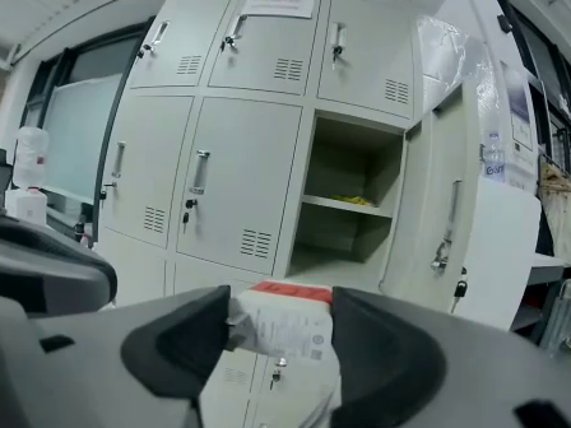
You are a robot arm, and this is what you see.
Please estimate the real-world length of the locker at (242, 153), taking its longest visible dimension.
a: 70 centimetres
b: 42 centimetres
b
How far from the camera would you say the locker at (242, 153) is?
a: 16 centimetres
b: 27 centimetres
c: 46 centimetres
c
